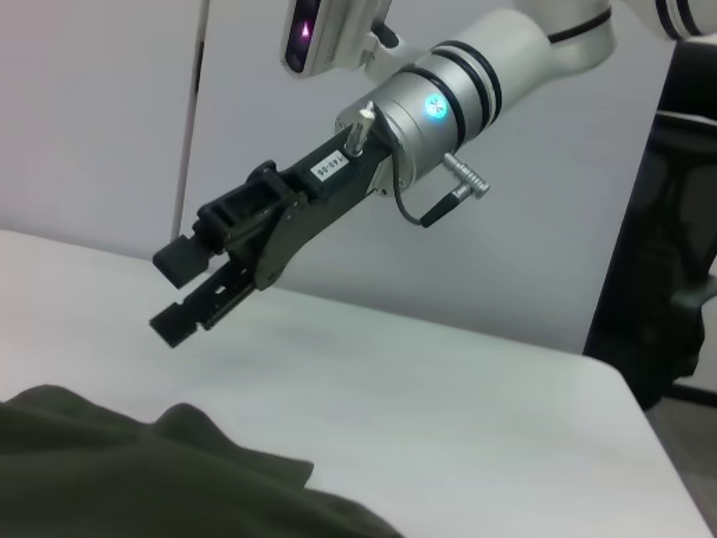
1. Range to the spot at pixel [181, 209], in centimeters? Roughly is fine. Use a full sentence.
From the look of it, the spot at pixel [181, 209] is 78 centimetres from the camera.
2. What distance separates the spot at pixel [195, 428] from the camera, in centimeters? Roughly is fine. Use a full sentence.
Relative to the camera, the spot at pixel [195, 428] sits at a depth of 44 centimetres.
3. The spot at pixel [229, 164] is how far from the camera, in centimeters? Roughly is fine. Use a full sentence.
The range from the camera to the spot at pixel [229, 164] is 77 centimetres.
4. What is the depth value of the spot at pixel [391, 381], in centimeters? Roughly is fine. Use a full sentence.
From the lens, the spot at pixel [391, 381] is about 61 centimetres away.
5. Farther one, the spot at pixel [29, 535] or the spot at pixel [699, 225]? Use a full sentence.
Between the spot at pixel [29, 535] and the spot at pixel [699, 225], the greater distance from the camera belongs to the spot at pixel [699, 225].
